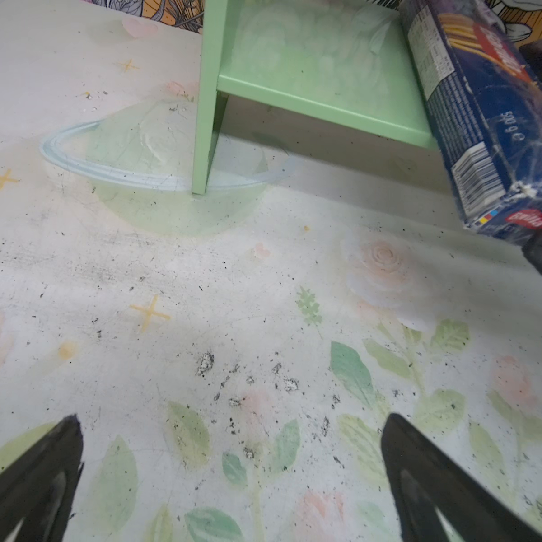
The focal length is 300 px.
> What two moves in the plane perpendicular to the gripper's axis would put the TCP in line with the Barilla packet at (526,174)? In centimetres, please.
The gripper should go 15 cm to the right and 6 cm up.
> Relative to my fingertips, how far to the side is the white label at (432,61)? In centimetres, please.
It's 15 cm to the right.
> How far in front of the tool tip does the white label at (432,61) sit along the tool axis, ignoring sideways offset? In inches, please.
About 8 in along the axis.
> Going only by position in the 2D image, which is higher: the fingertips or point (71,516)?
The fingertips are higher in the 2D image.
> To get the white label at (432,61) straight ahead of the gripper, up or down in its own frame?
In the tool frame, the vertical direction toward the white label at (432,61) is up.
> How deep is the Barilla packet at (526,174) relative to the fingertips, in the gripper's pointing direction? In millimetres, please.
97 mm along the approach axis.
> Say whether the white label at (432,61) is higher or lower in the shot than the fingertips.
The white label at (432,61) is higher in the shot.
